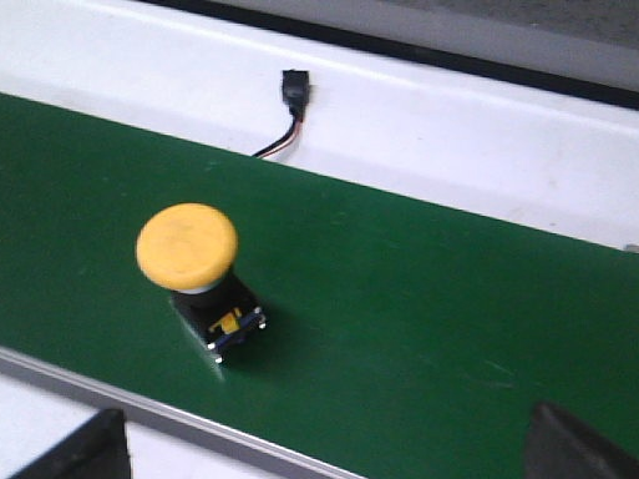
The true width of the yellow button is 3.6 centimetres.
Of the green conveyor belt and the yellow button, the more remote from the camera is the green conveyor belt.
